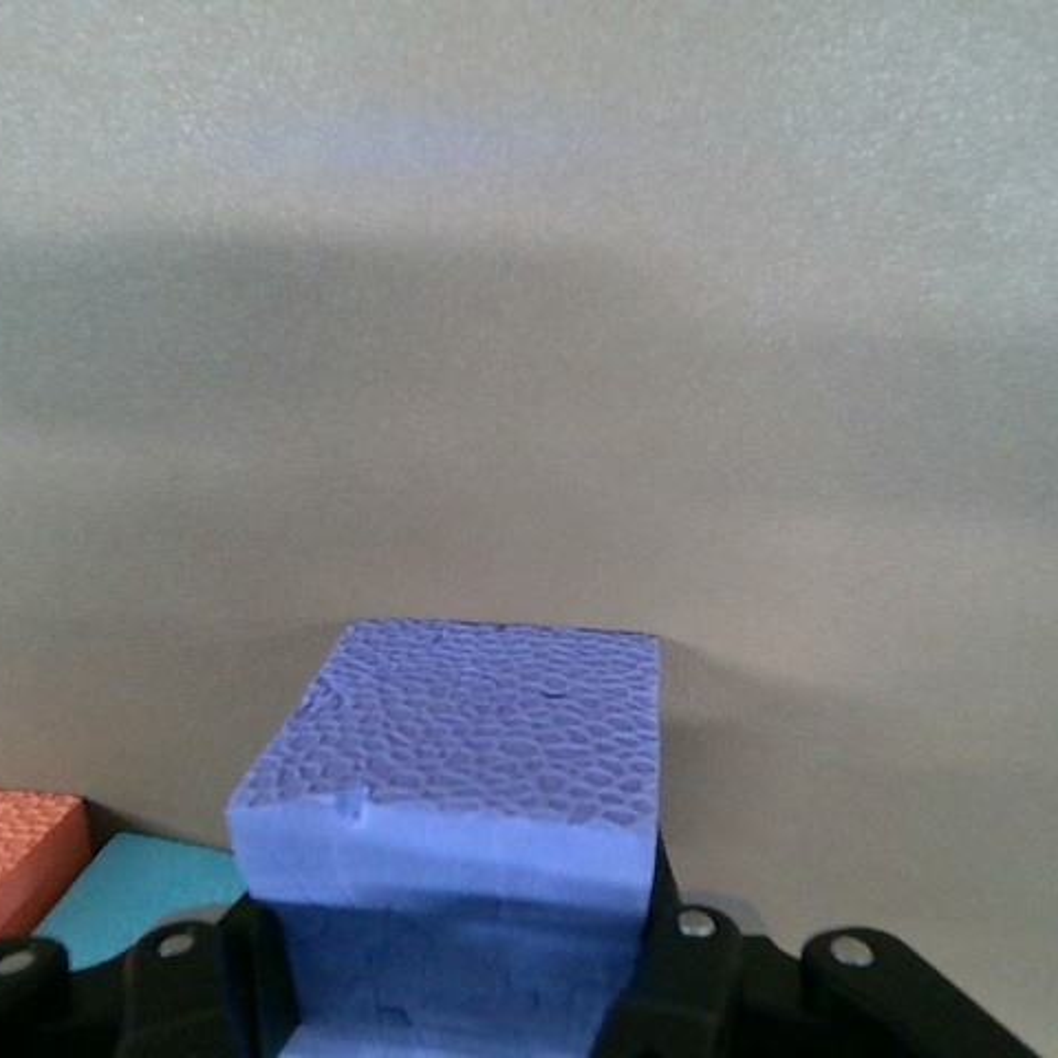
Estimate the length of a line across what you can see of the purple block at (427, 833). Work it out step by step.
Physical size ≈ 5.4 cm
Endpoints: (227, 822), (654, 847)
Size in pixels = √((654 - 227)² + (847 - 822)²) = 428 px
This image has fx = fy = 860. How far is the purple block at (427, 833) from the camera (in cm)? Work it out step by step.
Depth = focal length · physical size / size in pixels = 860 · 5.4 / 428 = 10.9 cm
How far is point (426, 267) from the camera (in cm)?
14.3
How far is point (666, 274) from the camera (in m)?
0.139
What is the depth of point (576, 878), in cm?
10.6
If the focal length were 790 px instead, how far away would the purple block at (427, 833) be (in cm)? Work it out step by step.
Depth = focal length · physical size / size in pixels = 790 · 5.4 / 428 = 10.0 cm
